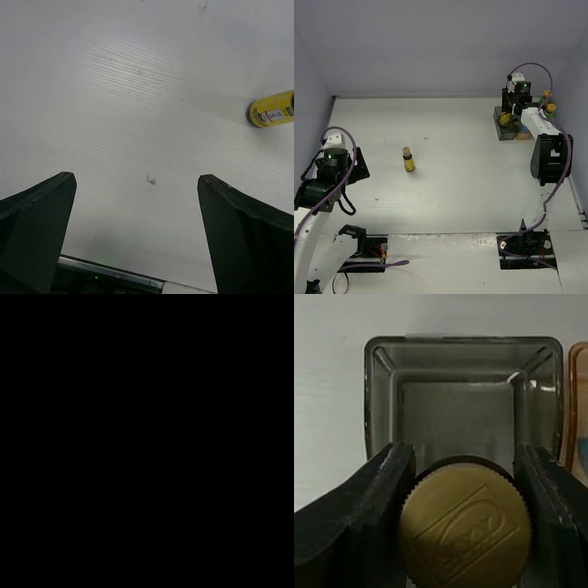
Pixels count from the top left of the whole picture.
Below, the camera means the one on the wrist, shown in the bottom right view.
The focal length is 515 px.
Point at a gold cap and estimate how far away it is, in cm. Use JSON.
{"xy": [465, 530], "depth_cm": 9.9}
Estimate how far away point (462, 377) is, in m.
0.27
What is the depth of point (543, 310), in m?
0.28
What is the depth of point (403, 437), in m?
0.26
